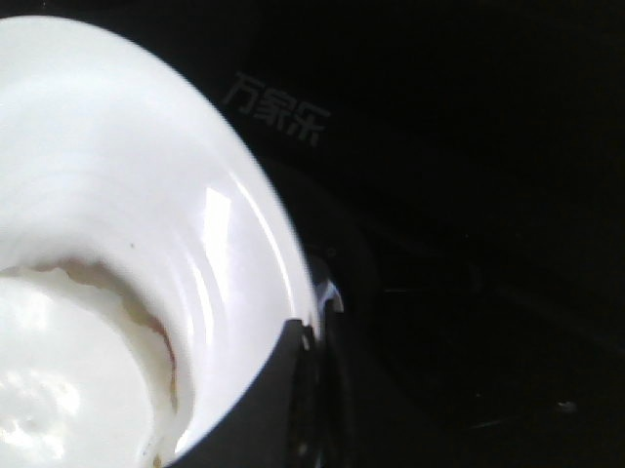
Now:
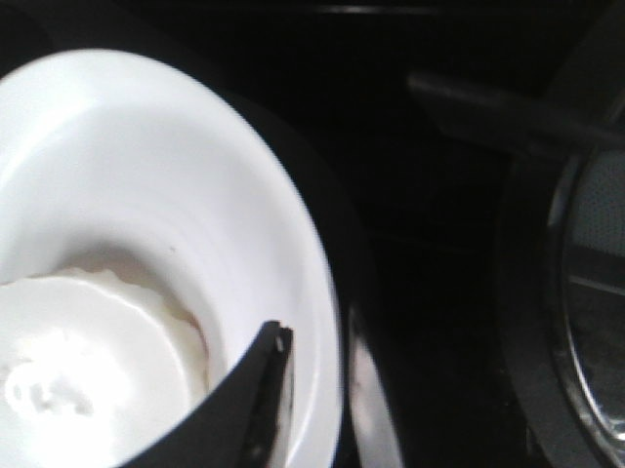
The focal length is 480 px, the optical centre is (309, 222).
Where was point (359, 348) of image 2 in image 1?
on the gripper
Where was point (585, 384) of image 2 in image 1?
out of view
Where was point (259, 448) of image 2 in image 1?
on the gripper
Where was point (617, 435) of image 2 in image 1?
out of view
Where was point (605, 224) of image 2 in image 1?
out of view
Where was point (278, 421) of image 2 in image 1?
on the gripper
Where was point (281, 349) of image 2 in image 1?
on the gripper
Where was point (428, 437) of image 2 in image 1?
on the gripper
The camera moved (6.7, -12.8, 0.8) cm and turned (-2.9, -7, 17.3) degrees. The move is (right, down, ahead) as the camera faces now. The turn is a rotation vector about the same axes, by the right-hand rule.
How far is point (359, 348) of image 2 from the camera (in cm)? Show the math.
In image 1: it moves with the camera, so can't triangulate
Estimated depth: about 9.6 cm
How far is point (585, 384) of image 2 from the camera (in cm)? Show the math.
In image 1: out of view, so can't triangulate
Estimated depth: about 12.0 cm
